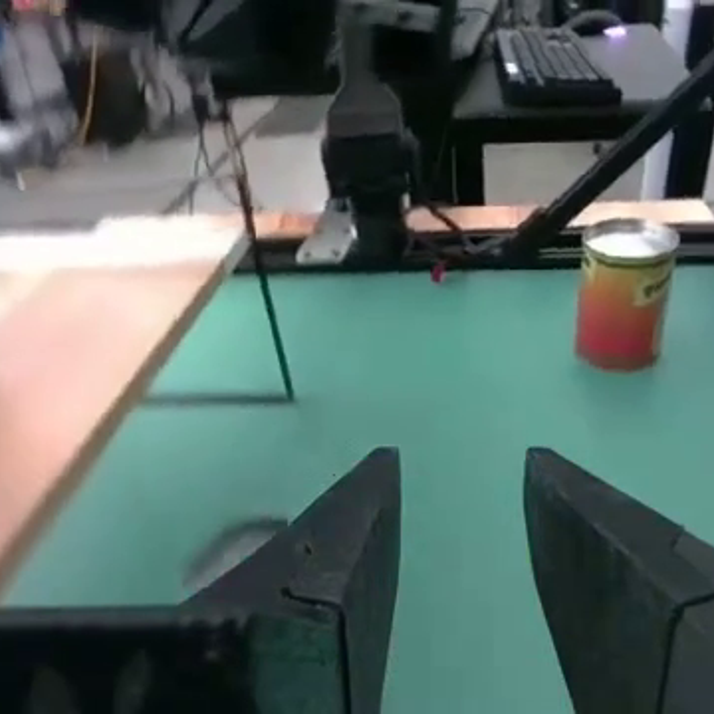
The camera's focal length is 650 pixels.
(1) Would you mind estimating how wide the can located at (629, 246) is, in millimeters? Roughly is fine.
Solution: about 60mm
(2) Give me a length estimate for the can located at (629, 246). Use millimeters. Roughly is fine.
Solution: about 114mm
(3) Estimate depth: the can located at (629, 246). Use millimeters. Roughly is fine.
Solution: about 459mm
